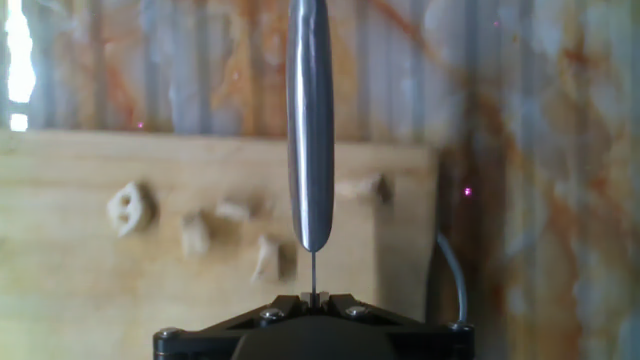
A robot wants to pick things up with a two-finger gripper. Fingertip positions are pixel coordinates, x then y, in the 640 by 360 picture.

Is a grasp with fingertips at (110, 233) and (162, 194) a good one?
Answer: Yes

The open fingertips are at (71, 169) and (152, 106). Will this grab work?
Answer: No

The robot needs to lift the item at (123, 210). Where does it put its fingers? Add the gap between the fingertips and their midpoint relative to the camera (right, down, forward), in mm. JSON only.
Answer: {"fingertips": [[103, 225], [161, 193]], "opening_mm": 48, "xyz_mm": [-137, 24, 326]}

